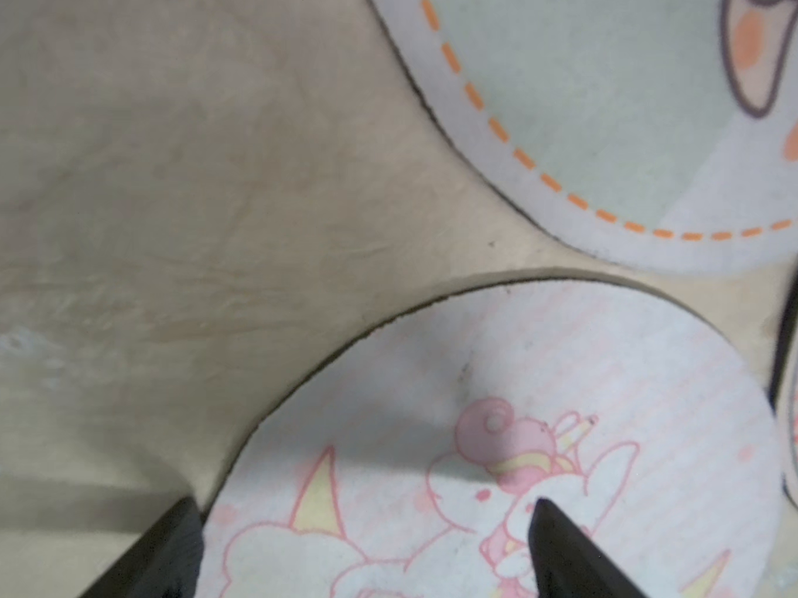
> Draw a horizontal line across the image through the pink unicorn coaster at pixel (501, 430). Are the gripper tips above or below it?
below
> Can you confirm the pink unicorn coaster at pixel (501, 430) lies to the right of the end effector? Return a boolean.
true
